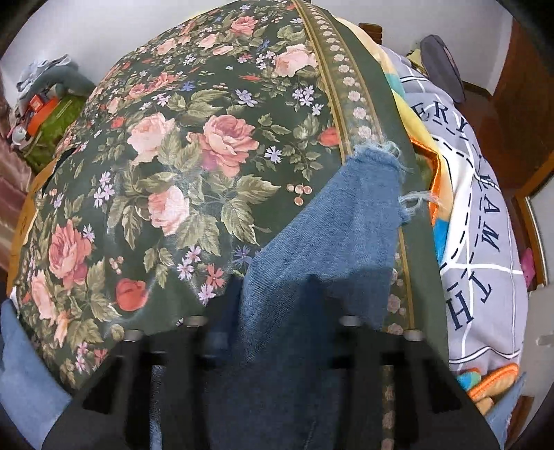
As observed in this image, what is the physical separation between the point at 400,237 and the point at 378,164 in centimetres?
5.5

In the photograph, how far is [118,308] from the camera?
129 millimetres

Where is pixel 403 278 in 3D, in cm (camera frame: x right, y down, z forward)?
(8.7, 3.2, 11.8)

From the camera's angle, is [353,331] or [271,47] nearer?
[353,331]

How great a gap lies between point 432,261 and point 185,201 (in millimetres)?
187

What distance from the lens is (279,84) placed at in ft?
0.66

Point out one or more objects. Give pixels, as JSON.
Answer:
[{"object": "jeans", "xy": [329, 215]}, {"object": "brown door", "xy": [519, 104]}, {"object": "grey lettered quilt", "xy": [478, 215]}]

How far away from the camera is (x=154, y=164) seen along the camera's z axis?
153 millimetres

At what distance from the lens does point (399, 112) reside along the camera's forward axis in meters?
0.15

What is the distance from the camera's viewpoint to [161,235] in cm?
14.8

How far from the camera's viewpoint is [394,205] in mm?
130

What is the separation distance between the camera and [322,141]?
0.17 meters

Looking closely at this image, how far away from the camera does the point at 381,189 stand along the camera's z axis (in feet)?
0.43

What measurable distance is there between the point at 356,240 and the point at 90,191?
0.702ft

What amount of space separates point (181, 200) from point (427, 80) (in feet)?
1.07

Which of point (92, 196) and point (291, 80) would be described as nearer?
point (92, 196)

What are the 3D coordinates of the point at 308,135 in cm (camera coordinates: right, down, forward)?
(3.3, -8.3, 17.5)
